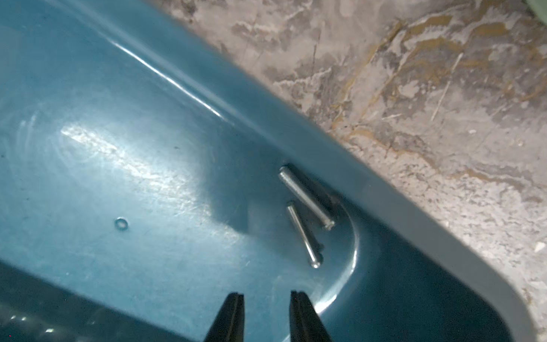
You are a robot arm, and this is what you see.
How far does the storage box at (41, 135) lie from the point of view of this shot, in mm? No need to be exact.
95mm
Find the depth of pixel (506, 91). (in mm) No need to be exact.
107mm
Range to pixel (33, 301), in mm? No need to be exact.
121mm
what is distance of pixel (442, 209) to the camera
(in mm) No need to be exact.
126mm
Compute the depth of pixel (526, 226) in camera coordinates. (in mm) No need to be exact.
134mm
Please tell me the depth of pixel (530, 148) as seen from the camera. (in mm) No need to be exact.
118mm
Report the point-to-point distance between pixel (506, 91) and the storage box at (41, 135). (in mm) No need to be exact.
190mm
In three-dimensional space, how far apart are pixel (442, 209) and pixel (33, 301), in mm? No need to be exact.
204mm
